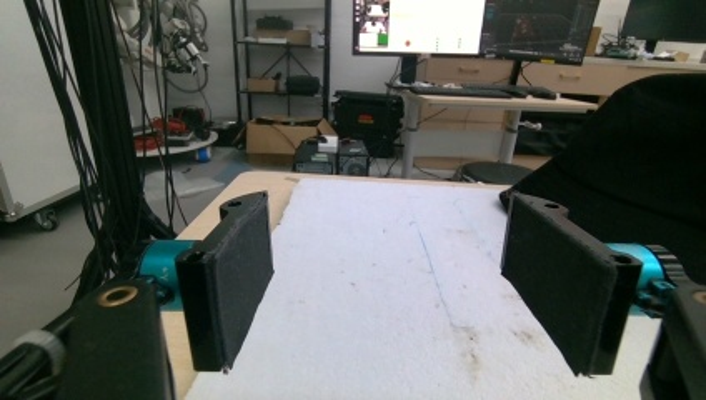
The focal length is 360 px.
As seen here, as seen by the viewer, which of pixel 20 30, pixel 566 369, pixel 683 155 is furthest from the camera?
pixel 20 30

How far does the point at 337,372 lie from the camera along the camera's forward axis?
0.185 m

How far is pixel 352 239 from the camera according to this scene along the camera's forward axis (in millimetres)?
319

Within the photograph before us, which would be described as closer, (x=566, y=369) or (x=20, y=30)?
(x=566, y=369)

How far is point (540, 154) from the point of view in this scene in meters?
2.703

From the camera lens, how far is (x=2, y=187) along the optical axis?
61.51 inches

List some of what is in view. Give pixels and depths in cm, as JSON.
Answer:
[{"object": "hat", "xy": [640, 167], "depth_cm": 31.2}]

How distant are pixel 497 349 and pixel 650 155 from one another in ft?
0.782

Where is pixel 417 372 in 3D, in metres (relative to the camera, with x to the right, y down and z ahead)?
(0.033, 0.090, 0.188)

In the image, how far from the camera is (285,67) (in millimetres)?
3110

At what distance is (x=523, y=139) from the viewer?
2660 millimetres

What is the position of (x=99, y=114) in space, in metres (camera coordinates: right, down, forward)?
(-0.697, -0.235, 0.982)

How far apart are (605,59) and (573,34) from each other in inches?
35.82

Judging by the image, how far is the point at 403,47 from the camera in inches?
65.54

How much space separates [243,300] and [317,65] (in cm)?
323.1

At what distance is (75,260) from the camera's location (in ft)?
4.929

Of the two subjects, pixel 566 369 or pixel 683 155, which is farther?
pixel 683 155

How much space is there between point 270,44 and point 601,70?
237.7 centimetres
